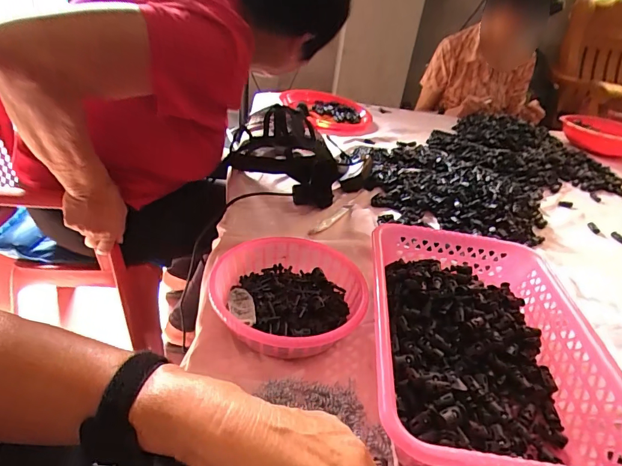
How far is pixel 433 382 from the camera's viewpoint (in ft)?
1.165

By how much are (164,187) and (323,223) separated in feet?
0.993

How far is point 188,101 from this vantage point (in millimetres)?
587

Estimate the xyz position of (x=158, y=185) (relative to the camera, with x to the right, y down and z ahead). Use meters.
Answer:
(-0.269, -0.083, 0.703)

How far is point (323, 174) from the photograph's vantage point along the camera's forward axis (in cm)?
73.6

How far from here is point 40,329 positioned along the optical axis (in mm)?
274

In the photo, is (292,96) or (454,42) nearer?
(292,96)

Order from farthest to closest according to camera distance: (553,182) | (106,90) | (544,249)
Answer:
1. (553,182)
2. (544,249)
3. (106,90)

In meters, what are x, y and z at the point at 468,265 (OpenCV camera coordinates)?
(0.208, 0.043, 0.520)

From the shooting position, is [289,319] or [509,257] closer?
[289,319]

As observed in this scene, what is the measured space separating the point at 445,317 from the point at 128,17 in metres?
0.477

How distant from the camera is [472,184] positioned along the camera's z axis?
0.728 meters

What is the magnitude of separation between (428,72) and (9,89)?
4.373ft

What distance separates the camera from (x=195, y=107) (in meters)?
0.607

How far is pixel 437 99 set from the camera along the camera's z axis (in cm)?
149.6

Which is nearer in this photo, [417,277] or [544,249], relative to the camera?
[417,277]

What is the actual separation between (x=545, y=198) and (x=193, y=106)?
2.333 feet

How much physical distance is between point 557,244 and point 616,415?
1.323ft

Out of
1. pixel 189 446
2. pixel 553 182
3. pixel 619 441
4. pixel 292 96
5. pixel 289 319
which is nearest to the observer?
pixel 189 446

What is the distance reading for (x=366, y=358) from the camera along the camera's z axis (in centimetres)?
41.9

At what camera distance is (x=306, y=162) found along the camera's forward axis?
72.4cm

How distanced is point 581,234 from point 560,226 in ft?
0.120

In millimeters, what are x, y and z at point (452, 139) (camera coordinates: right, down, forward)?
(368, -242, 1021)
